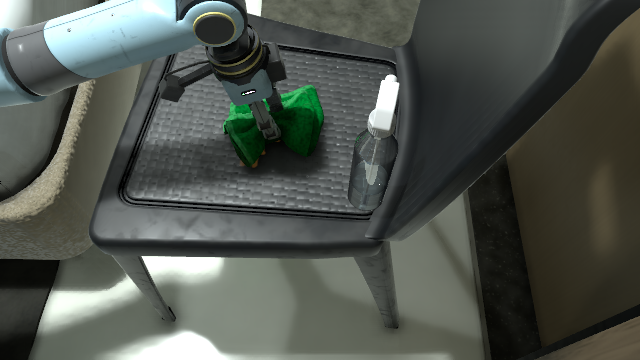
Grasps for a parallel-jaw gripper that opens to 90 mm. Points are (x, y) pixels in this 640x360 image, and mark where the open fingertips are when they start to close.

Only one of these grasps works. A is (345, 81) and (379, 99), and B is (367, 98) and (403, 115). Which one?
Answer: B

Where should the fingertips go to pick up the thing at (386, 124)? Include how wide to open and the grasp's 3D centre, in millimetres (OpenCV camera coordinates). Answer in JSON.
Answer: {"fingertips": [[364, 110], [403, 118]], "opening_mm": 42, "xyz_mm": [67, -69, 526]}

